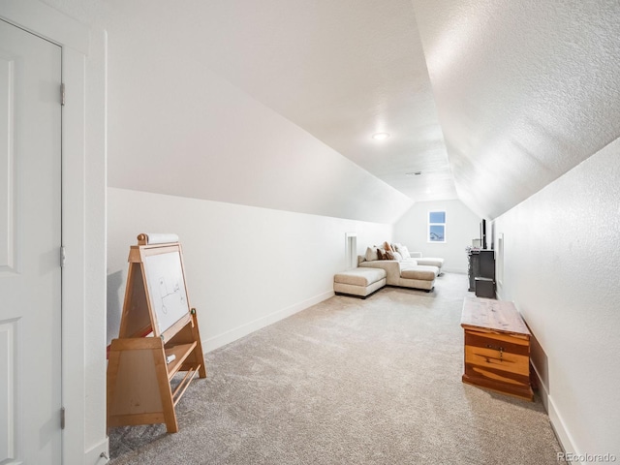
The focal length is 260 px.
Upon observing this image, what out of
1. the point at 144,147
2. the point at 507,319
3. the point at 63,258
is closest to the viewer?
the point at 63,258

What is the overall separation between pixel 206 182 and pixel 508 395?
10.1 ft

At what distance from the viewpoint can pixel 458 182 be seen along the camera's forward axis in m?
4.66

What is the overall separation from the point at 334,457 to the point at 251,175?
2428 mm

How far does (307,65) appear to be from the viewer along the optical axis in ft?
5.38

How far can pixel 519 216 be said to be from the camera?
2.74 m

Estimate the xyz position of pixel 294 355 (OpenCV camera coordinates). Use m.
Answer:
(-0.15, 1.24, 2.59)

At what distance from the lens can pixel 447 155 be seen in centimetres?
349

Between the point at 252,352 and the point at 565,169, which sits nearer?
the point at 565,169

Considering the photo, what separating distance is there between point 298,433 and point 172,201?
2.12 metres

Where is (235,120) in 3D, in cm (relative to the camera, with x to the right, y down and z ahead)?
(-61, -92, 211)

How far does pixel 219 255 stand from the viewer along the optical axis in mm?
2844

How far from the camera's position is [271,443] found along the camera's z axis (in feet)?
4.87

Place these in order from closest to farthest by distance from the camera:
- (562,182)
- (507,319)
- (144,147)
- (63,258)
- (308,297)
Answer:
1. (63,258)
2. (562,182)
3. (144,147)
4. (507,319)
5. (308,297)

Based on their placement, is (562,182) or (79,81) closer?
(79,81)

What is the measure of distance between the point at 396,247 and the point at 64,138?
23.0 feet

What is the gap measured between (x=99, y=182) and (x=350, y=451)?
198cm

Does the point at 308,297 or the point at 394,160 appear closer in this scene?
the point at 394,160

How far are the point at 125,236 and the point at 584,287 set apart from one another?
2.93 metres

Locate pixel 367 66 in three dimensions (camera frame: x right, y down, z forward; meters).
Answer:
(0.37, -1.07, 1.65)

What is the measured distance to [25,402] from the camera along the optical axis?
114 cm

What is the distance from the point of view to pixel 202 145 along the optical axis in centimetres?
216

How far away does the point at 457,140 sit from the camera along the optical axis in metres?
2.46
